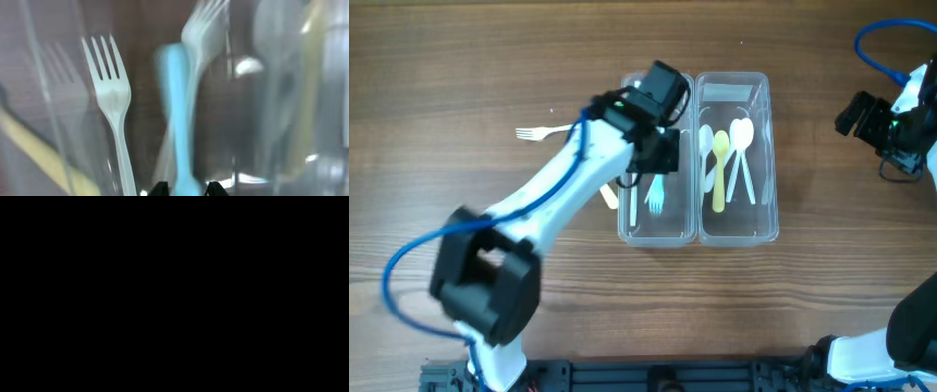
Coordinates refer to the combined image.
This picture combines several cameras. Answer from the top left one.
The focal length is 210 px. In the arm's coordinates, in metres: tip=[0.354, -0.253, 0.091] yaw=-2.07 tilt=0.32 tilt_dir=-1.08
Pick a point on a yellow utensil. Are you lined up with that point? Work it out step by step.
Yellow utensil: at (44, 159)
Spot straight below the gripper: (170, 134)
Error right in the picture ≈ -0.108 m
Error up in the picture ≈ -0.018 m
Picture right, in the arm's axes = (cos(yaw), sin(yaw)) = (cos(-2.07), sin(-2.07)) = (-0.479, -0.878)
Picture up, in the arm's axes = (-sin(yaw), cos(yaw)) = (0.878, -0.479)
Move = error right · picture right + error up · picture up = -0.108 · (-0.479, -0.878) + (-0.018) · (0.878, -0.479) = (0.036, 0.103) m
Goal = tip + move = (0.354, -0.253) + (0.036, 0.103) = (0.390, -0.150) m
Length of the move = √(0.036² + 0.103²) = 0.109 m
Lined up (within 0.02 m)? 0.109 ≥ 0.02, so no
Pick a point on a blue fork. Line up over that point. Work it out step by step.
Blue fork: at (176, 110)
Spot straight below the gripper: (170, 134)
Error right in the picture ≈ 0.005 m
Error up in the picture ≈ 0.022 m
Picture right, in the arm's axes = (cos(yaw), sin(yaw)) = (cos(-2.07), sin(-2.07)) = (-0.479, -0.878)
Picture up, in the arm's axes = (-sin(yaw), cos(yaw)) = (0.878, -0.479)
Move = error right · picture right + error up · picture up = 0.005 · (-0.479, -0.878) + 0.022 · (0.878, -0.479) = (0.017, -0.015) m
Goal = tip + move = (0.354, -0.253) + (0.017, -0.015) = (0.371, -0.268) m
Length of the move = √(0.017² + (-0.015)²) = 0.023 m
Already lined up (within 0.02 m)? 0.023 ≥ 0.02, so no
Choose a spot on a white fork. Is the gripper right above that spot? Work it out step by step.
White fork: at (111, 104)
Spot straight below the gripper: (170, 134)
Error right in the picture ≈ -0.050 m
Error up in the picture ≈ 0.029 m
Picture right, in the arm's axes = (cos(yaw), sin(yaw)) = (cos(-2.07), sin(-2.07)) = (-0.479, -0.878)
Picture up, in the arm's axes = (-sin(yaw), cos(yaw)) = (0.878, -0.479)
Move = error right · picture right + error up · picture up = -0.050 · (-0.479, -0.878) + 0.029 · (0.878, -0.479) = (0.049, 0.030) m
Goal = tip + move = (0.354, -0.253) + (0.049, 0.030) = (0.403, -0.223) m
Length of the move = √(0.049² + 0.030²) = 0.057 m
Lined up (within 0.02 m)? 0.057 ≥ 0.02, so no
